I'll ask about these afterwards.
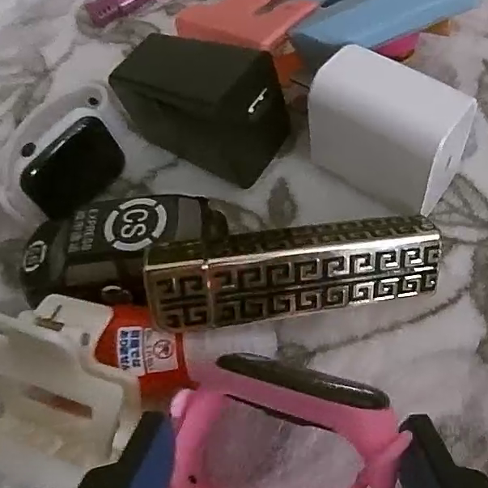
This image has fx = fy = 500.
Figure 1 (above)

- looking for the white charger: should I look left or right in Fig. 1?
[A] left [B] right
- [B] right
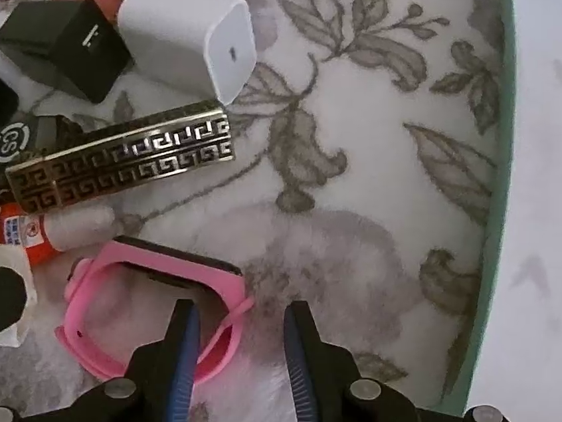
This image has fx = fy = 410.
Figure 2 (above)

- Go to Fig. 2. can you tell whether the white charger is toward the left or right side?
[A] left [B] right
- [A] left
